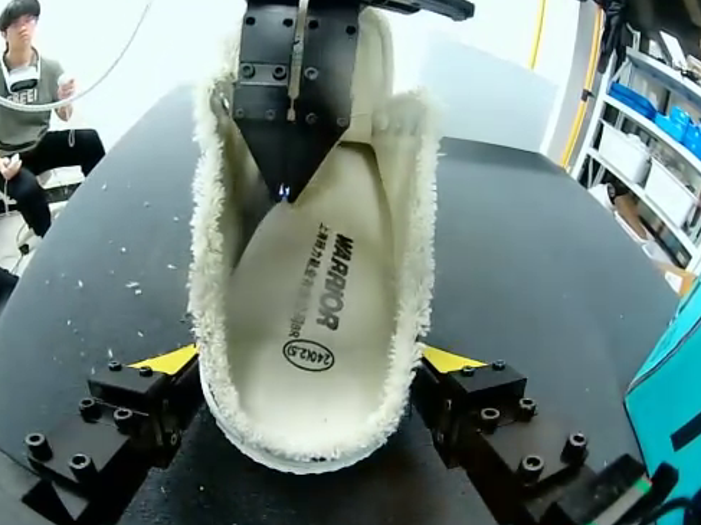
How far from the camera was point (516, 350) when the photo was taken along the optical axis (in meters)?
0.146

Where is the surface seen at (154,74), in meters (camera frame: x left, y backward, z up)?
(0.924, -1.026, 0.915)

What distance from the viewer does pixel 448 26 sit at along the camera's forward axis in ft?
3.917

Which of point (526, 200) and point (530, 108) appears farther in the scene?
point (530, 108)

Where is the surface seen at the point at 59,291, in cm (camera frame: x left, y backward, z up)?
(17.0, -11.6, -2.1)

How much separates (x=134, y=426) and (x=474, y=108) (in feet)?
1.549

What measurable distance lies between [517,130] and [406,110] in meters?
0.423

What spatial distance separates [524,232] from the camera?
0.238 meters

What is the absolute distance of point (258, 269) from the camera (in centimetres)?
10.9

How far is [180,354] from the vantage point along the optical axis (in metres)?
0.087

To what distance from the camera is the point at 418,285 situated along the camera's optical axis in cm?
9.2

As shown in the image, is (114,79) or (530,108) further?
(114,79)

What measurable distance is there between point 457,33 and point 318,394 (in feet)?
5.943

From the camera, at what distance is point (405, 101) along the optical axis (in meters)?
0.114

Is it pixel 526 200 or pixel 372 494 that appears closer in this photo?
pixel 372 494

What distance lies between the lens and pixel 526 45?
127.9 centimetres

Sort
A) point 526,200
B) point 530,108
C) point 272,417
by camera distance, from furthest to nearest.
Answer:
point 530,108 > point 526,200 > point 272,417

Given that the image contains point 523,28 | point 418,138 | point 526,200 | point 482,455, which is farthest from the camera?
point 523,28

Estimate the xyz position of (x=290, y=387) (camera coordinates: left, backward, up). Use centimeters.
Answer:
(1.8, -8.7, -3.9)

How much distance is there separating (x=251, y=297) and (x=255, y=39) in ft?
0.325

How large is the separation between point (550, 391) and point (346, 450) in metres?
0.123

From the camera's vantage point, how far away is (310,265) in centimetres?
11.5

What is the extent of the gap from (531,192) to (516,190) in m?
0.033
